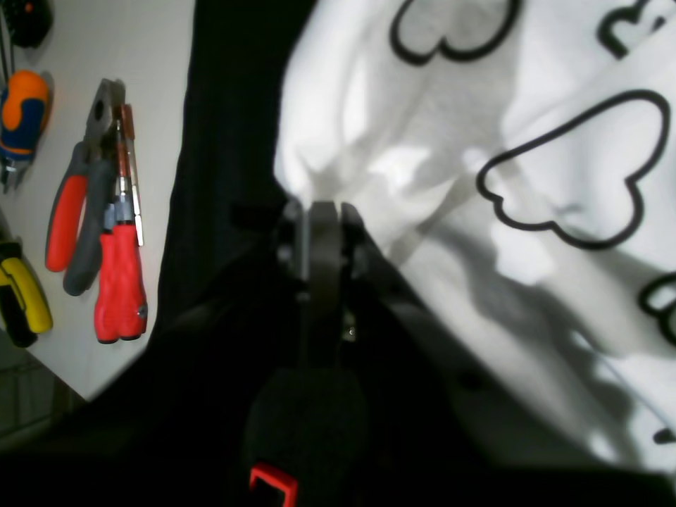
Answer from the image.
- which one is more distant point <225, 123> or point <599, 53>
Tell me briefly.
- It's point <225, 123>.
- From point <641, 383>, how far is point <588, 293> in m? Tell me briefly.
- I'd say 0.034m.
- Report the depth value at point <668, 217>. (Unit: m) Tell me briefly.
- 0.129m or so.
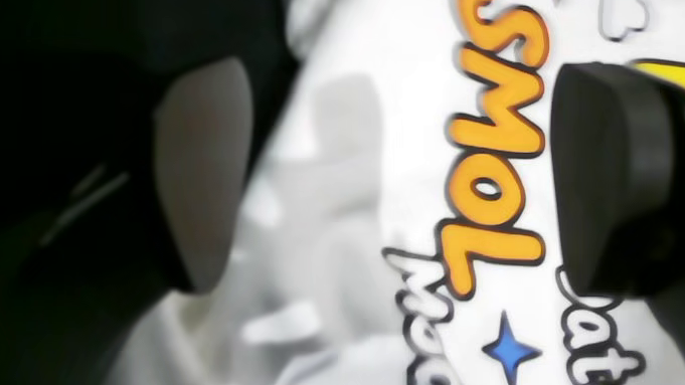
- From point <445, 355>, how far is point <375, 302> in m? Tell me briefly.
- I'd say 0.036m.
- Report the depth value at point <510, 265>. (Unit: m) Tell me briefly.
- 0.239m or so.
